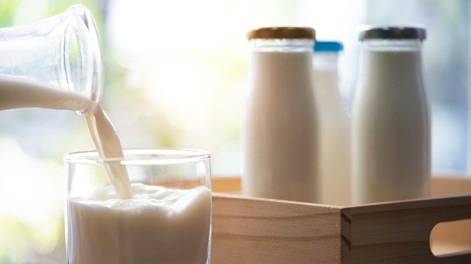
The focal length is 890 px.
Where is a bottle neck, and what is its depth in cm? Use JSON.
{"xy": [281, 45], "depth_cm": 61.6}
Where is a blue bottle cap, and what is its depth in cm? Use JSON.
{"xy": [328, 46], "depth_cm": 67.8}
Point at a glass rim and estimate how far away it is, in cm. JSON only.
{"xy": [143, 157], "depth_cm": 57.3}
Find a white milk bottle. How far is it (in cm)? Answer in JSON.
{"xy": [390, 118], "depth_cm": 62.8}
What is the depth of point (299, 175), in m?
0.602
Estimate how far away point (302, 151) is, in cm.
60.5
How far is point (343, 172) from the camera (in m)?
0.678
